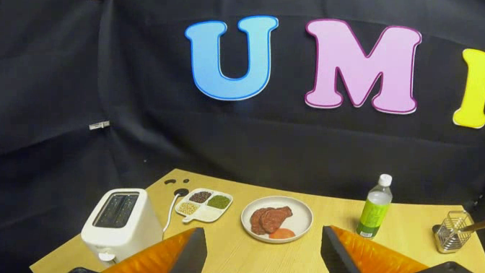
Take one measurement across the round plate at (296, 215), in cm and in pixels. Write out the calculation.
Real size ~ 19.9 cm
Edges: (241, 217), (312, 222)
Size in the image = sqrt((312 - 241)**2 + (222 - 217)**2) = 71 px
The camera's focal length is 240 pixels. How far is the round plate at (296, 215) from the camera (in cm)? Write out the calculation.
Distance = focal length * real size / size in the image = 240 * 19.9 / 71 = 67.3 cm
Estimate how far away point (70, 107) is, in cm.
75.1
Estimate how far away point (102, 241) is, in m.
0.32
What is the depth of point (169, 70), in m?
0.83
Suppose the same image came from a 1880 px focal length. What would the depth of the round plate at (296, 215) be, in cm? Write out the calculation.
Distance = focal length * real size / size in the image = 1880 * 19.9 / 71 = 526.9 cm
